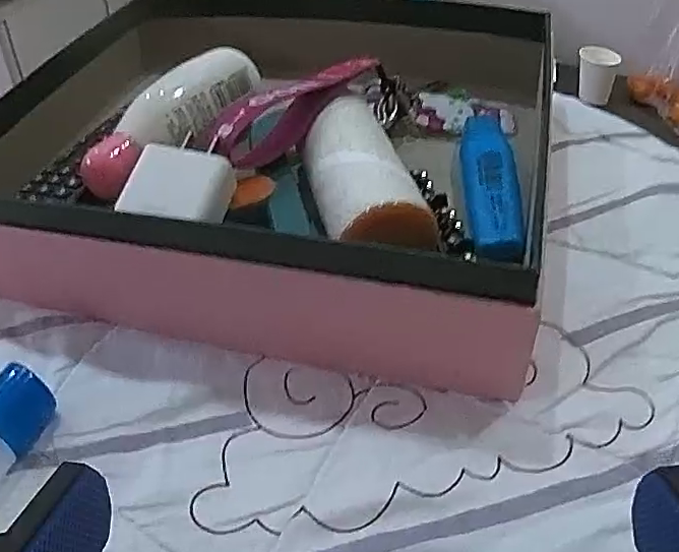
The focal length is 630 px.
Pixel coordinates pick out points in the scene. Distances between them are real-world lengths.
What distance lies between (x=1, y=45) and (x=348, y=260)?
902 mm

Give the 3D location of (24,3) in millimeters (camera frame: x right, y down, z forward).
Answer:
(-502, -433, 838)

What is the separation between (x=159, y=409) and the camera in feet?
0.712

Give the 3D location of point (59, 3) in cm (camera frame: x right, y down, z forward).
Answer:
(-47.5, -46.0, 91.3)

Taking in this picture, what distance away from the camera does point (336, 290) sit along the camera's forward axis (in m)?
0.198

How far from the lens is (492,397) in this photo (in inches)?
8.31

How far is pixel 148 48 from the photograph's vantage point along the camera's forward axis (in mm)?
410

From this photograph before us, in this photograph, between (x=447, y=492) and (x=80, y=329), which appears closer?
(x=447, y=492)

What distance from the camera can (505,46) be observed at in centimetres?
35.0

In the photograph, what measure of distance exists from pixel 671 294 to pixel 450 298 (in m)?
0.118

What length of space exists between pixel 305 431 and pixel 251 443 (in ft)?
0.062

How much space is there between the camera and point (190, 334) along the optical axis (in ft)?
0.776

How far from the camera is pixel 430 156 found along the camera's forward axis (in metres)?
0.317

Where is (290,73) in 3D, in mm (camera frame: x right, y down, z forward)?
(-33, -132, 396)

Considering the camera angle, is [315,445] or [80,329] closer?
[315,445]

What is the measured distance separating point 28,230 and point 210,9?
0.757 feet

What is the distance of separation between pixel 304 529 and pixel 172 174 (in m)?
0.142

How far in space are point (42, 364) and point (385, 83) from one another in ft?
0.712

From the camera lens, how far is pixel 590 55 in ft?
3.143

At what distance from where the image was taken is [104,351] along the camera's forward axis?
0.783ft

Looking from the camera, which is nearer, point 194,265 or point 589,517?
point 589,517

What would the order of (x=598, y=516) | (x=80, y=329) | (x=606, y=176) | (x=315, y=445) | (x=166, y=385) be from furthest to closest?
(x=606, y=176) > (x=80, y=329) > (x=166, y=385) > (x=315, y=445) > (x=598, y=516)

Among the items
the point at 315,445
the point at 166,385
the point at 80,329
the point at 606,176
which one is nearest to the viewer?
the point at 315,445
